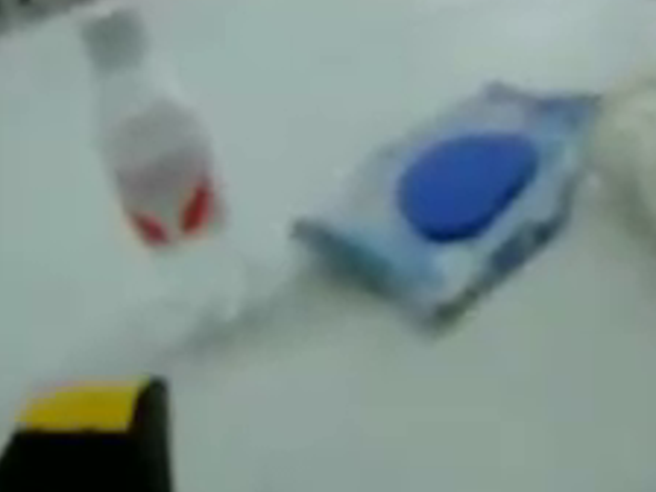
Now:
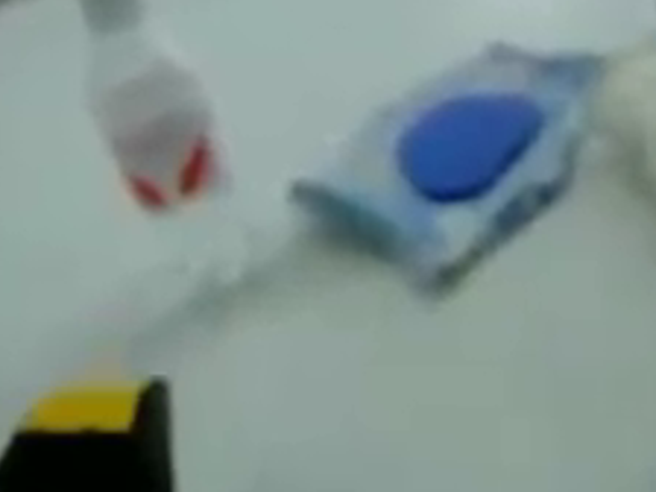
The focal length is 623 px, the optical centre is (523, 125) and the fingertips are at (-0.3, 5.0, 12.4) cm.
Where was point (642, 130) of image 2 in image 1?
[638, 168]
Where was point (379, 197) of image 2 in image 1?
[378, 236]
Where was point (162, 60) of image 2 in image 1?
[165, 97]
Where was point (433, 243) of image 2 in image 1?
[430, 282]
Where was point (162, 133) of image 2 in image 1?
[165, 171]
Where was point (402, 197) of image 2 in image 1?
[401, 236]
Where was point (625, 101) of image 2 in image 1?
[621, 138]
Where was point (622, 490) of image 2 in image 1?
out of view
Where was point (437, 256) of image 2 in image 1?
[435, 294]
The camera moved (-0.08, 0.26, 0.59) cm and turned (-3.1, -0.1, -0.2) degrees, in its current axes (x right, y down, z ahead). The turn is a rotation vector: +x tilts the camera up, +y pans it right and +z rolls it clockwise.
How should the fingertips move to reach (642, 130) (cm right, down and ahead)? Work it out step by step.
In image 1: (638, 168)
Lens distortion: small
With the camera's turn undone = (638, 168) rotated by (3.1, 0.1, 0.2) degrees = (639, 135)
Parallax in y = 135 - 130 = 5 px, too small to triangulate
Estimated depth ≈ 33.0 cm
Right of the camera = (x - centre x) × depth / focal length = (642 - 523) × 33.0 / 623 = 6.3 cm
Down from the camera = (y - centre y) × depth / focal length = (130 - 125) × 33.0 / 623 = 0.3 cm
Offset = (right, down, depth) - fingertips = (6.3, 0.3, 33.0) - (-0.3, 5.0, 12.4) = (6.6, -4.7, 20.6) cm
If I closed now, would that point be between the fingertips? no
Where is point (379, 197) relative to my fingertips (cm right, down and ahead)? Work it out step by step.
In image 1: (378, 236)
Lens distortion: small
With the camera's turn undone = (378, 236) rotated by (3.1, 0.1, 0.2) degrees = (380, 201)
Parallax in y = 201 - 197 = 4 px, too small to triangulate
Estimated depth ≈ 34.2 cm
Right of the camera ≈ -8.1 cm
Down from the camera ≈ 4.0 cm
Offset = (right, down, depth) - fingertips = (-8.1, 4.0, 34.2) - (-0.3, 5.0, 12.4) = (-7.8, -1.0, 21.8) cm
If I closed now, would that point be between the fingertips? no
